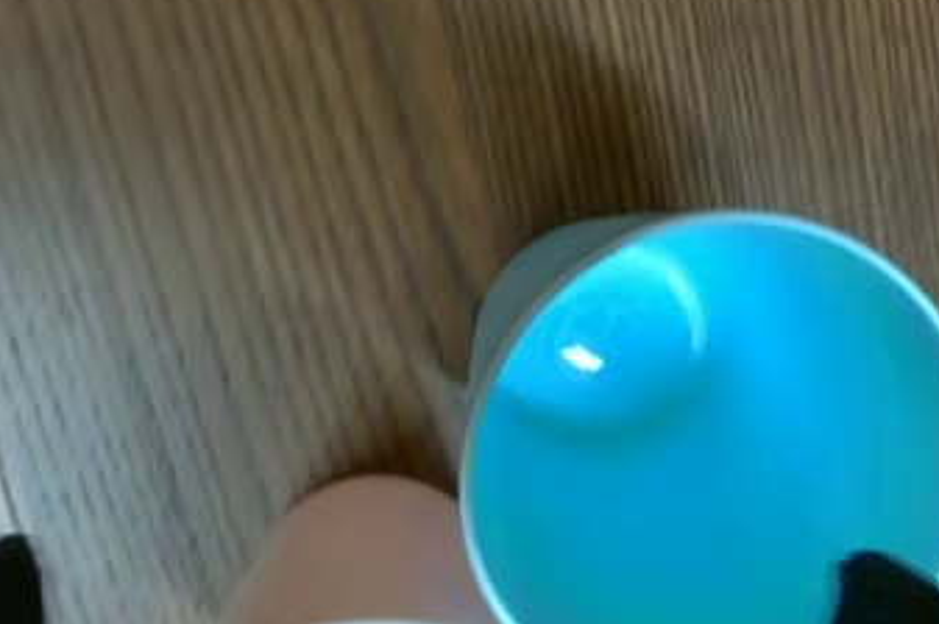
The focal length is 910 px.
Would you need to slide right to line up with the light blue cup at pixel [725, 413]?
Yep
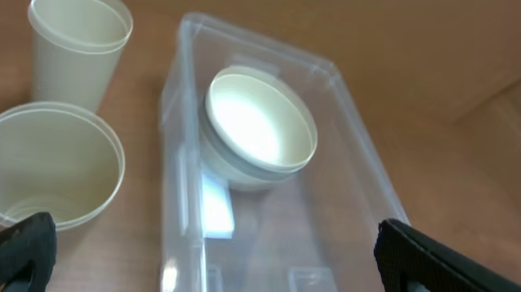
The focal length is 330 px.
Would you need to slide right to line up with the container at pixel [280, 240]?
Yep
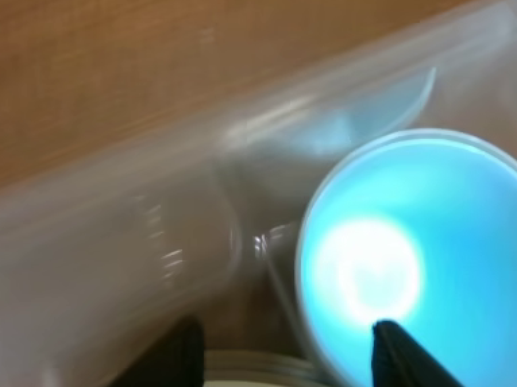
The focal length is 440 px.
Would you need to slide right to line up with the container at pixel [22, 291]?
Nope
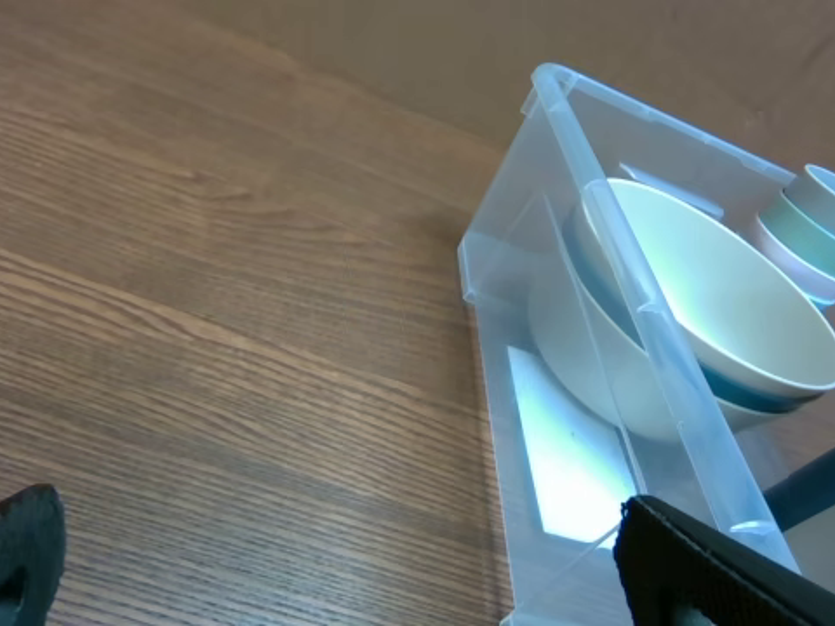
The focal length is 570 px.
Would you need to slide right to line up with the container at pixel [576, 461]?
Yep
